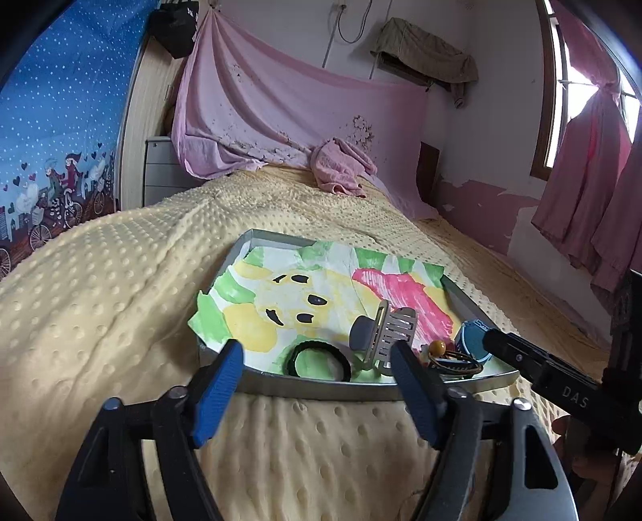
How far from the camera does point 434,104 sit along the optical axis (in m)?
1.371

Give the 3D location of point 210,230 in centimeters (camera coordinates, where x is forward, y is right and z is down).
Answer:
(33.9, -16.0, -7.3)

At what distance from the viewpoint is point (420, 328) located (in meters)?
0.287

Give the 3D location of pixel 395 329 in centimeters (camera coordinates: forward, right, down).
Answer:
(18.1, 6.0, 3.9)

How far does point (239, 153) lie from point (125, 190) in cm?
63.2

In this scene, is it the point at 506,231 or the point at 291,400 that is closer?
the point at 291,400

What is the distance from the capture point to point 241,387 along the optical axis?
147mm

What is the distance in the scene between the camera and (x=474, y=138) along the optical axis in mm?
1213

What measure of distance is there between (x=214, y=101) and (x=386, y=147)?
3.751 ft

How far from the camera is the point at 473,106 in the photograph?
1164mm

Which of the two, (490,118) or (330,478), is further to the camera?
(490,118)

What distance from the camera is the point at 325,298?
28.9 centimetres

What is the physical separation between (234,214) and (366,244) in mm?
273

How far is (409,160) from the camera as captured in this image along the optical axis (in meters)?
1.525

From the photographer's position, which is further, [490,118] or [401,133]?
[401,133]

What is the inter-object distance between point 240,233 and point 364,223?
0.430 meters

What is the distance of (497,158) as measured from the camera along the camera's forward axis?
103.9 cm

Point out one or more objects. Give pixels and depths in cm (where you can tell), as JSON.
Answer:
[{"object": "tray", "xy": [361, 386], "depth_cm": 14.9}, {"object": "black hair tie", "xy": [319, 358]}]
